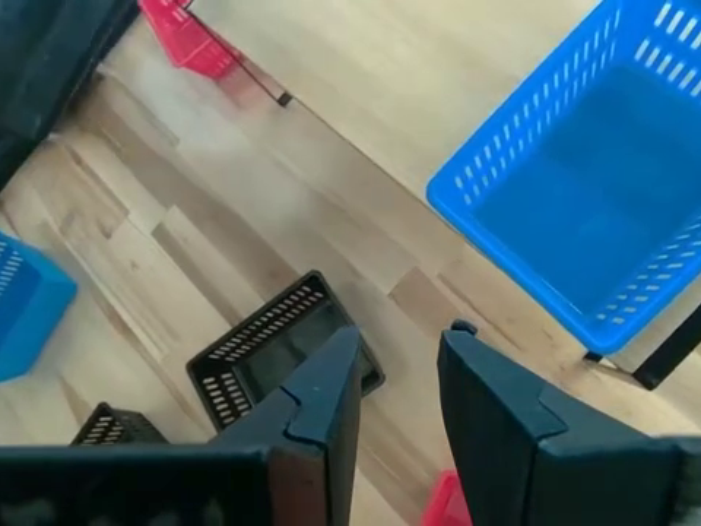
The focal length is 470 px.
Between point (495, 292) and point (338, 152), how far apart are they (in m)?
0.207

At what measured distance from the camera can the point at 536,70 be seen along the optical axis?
0.229 m

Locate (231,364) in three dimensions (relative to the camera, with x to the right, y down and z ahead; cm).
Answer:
(-11.8, 10.0, 46.8)

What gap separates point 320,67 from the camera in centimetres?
33.1

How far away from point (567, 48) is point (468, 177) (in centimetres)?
7.6

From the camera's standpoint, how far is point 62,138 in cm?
59.5

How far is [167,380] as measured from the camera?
19.64 inches

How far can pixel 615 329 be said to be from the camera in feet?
0.675

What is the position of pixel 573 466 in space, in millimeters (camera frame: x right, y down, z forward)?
(25, 23, 53)

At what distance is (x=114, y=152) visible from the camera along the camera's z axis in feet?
1.857

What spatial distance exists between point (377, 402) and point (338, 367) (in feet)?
1.211

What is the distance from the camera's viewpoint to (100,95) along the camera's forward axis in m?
0.586

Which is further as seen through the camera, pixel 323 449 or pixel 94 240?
pixel 94 240

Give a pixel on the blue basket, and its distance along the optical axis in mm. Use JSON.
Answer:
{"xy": [625, 190], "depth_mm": 259}

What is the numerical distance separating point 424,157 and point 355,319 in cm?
19.7

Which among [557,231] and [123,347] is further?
[123,347]

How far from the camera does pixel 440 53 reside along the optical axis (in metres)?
0.307

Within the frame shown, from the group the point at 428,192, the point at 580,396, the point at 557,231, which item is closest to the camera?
the point at 428,192
